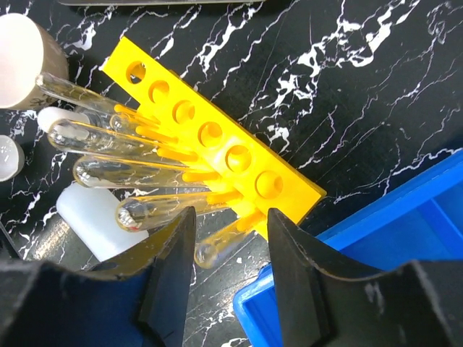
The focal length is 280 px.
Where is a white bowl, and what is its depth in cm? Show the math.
Position in the image: (11, 155)
Opposite edges: (12, 139), (12, 177)
Span in the image = 177 - 139 = 38 px
Actual span ≈ 5.4 cm
Distance from the camera = focal length × actual span / span in the image = 280 × 5.4 / 38 = 39.8 cm
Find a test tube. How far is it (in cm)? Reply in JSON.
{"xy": [139, 212], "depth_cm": 14.4}
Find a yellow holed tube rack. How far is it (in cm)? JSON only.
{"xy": [268, 182], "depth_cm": 21.8}
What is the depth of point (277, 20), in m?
0.312
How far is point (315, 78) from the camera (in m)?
0.298
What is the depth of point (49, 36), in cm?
34.5
